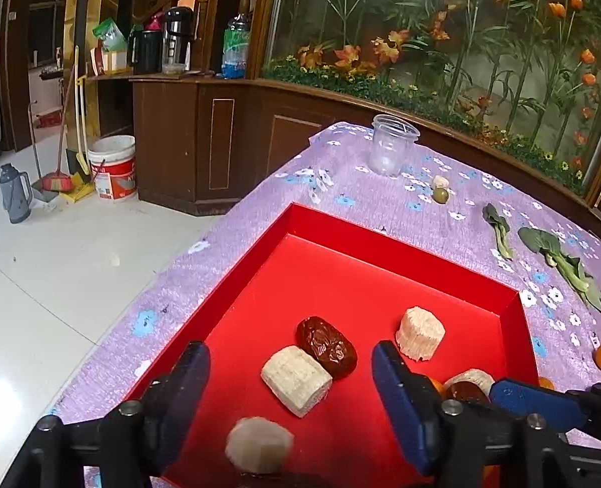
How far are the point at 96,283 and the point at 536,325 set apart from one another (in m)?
1.40

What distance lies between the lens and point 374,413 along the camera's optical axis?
0.16m

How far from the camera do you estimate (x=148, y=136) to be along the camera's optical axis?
4.560 ft

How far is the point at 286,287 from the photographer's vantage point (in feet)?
0.77

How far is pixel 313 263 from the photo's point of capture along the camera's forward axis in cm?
26.3

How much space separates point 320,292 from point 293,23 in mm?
1410

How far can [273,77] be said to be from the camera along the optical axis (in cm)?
129.3

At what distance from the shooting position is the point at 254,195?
1.130ft

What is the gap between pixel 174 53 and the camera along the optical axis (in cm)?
132.7

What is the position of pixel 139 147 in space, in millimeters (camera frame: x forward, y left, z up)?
(1443, 861, 534)

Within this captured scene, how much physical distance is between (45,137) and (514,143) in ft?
13.16

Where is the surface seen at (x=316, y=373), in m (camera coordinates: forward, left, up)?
(0.151, -0.008, -0.067)

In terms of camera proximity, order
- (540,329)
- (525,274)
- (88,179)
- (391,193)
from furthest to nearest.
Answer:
(88,179), (391,193), (525,274), (540,329)

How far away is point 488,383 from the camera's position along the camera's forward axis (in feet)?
0.49

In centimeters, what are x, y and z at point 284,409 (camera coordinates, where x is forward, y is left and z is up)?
(15.5, 0.8, -9.3)

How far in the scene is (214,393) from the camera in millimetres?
155

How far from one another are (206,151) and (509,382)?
1.50 metres

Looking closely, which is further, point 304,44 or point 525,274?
point 304,44

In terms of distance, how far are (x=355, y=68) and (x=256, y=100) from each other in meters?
0.47

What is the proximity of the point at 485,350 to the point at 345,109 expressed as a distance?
122.5 centimetres

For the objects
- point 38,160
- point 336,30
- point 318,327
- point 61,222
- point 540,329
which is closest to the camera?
point 318,327

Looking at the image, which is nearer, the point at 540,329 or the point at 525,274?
the point at 540,329

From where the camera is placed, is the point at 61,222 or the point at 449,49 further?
the point at 61,222
